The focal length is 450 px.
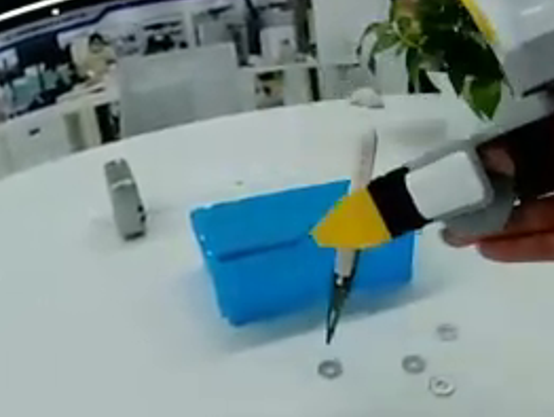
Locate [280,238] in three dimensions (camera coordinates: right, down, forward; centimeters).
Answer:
(0.3, 2.9, 43.0)

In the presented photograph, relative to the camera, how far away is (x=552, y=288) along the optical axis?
0.333m

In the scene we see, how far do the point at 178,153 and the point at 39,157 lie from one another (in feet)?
6.420

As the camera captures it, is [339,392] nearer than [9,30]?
Yes

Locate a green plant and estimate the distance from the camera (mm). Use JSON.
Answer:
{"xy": [455, 60], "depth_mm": 683}

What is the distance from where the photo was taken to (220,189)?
61.6 cm

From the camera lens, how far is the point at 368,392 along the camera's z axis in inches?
9.82

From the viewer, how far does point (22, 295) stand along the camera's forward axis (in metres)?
0.403

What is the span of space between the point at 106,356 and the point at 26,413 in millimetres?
76

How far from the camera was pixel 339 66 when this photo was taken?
343.4 cm

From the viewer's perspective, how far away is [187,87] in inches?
66.51

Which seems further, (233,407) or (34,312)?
(34,312)

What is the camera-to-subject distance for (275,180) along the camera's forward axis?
0.622m

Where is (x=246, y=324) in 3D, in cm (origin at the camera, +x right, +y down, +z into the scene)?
(-2.3, 8.6, 32.4)

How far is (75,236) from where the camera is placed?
20.75 inches

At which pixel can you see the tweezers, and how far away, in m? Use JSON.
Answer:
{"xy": [337, 291], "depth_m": 0.239}

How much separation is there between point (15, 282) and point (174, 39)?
5.496m

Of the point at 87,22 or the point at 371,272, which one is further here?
the point at 87,22

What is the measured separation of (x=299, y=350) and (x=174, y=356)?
0.088 metres
